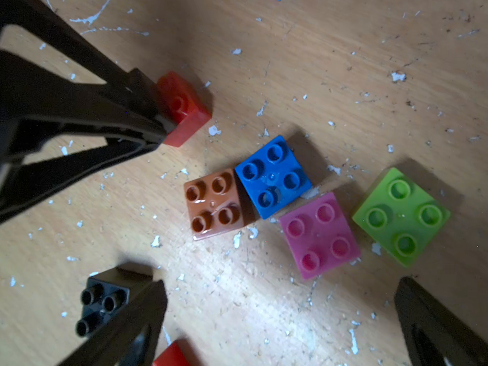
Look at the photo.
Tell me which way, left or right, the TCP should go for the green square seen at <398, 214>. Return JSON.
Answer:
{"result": "right"}
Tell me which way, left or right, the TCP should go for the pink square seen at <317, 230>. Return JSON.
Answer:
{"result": "right"}
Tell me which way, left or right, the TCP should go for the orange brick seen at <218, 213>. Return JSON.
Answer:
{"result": "left"}
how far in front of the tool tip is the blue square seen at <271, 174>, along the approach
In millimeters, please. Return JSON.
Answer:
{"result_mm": 48}
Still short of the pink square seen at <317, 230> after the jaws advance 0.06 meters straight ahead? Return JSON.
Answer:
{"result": false}
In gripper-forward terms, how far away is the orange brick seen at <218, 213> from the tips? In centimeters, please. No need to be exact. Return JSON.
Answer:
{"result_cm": 4}
